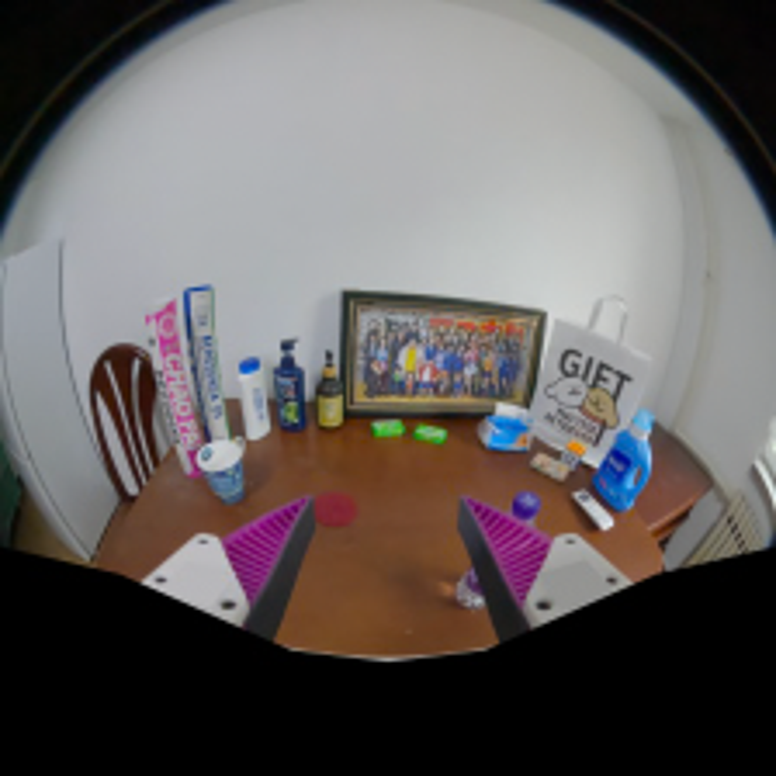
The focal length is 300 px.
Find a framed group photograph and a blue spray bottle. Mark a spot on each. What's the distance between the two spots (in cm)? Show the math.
Framed group photograph: at (441, 351), depth ≈ 84.0 cm
Blue spray bottle: at (289, 386), depth ≈ 70.4 cm
Gap in the image plane ≈ 40.0 cm
Depth gap = 84.0 - 70.4 = 13.6 cm
Total distance = sqrt(gap in the image plane^2 + depth gap^2) = sqrt(40.0^2 + 13.6^2) = 42.2 cm
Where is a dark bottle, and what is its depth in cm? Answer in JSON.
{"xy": [330, 389], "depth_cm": 74.0}
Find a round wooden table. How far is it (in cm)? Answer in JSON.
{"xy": [375, 504], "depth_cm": 57.2}
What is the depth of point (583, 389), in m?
0.681
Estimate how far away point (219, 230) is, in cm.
66.3
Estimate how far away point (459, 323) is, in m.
0.826
